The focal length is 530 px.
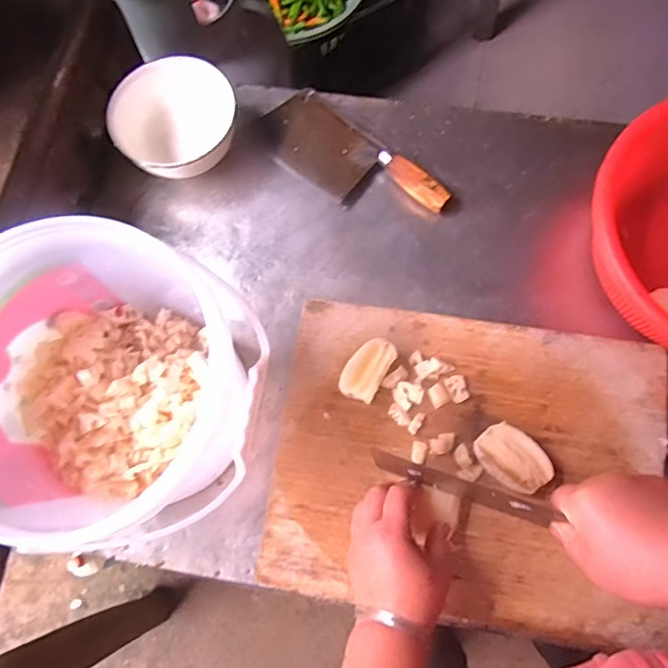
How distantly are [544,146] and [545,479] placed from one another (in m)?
0.401

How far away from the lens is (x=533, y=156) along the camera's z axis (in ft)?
2.130

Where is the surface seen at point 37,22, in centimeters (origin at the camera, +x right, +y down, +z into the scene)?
(-33.1, -34.8, 58.7)

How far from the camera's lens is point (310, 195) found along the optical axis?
646 millimetres

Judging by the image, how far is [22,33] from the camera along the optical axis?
583 millimetres

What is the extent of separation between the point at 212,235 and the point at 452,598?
483 millimetres

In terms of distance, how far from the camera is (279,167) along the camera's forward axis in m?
0.656

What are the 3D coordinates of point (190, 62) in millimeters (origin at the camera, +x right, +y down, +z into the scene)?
(-170, -321, 620)

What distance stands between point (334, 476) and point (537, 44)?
4.530 feet

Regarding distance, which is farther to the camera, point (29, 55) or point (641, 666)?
point (29, 55)

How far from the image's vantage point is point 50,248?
1.436ft

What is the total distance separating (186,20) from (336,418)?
635 mm

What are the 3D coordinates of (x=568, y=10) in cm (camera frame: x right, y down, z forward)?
(60.9, -84.0, 136.5)

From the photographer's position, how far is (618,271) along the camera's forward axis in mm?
503

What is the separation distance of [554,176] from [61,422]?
0.615 m

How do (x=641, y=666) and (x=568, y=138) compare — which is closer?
(x=641, y=666)

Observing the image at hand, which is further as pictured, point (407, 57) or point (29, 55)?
point (407, 57)

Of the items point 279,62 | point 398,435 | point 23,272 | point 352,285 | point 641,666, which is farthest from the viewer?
point 279,62

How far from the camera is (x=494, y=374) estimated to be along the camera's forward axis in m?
0.566

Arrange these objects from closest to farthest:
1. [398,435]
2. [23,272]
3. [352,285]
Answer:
[23,272], [398,435], [352,285]

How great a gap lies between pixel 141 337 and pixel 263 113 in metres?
0.343

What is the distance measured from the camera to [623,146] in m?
0.599

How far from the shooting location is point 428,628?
41.4 cm
